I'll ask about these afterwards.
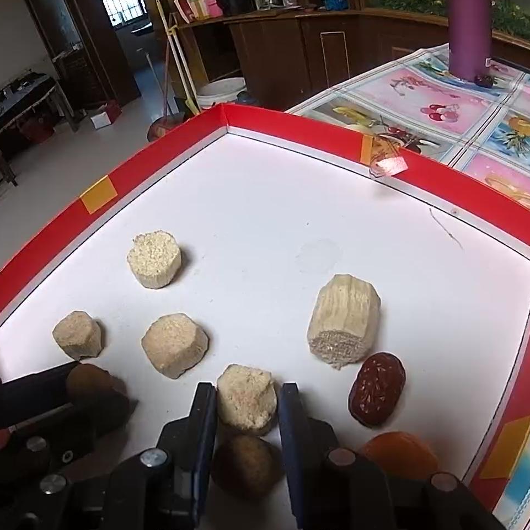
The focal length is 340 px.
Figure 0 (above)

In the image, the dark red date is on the right.
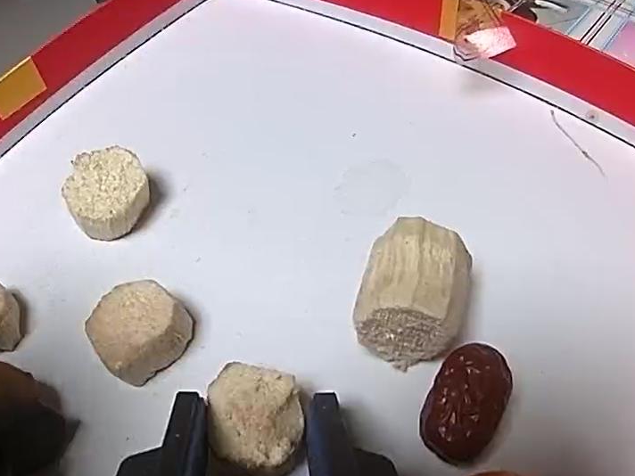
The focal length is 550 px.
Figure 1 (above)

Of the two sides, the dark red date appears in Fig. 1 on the right.
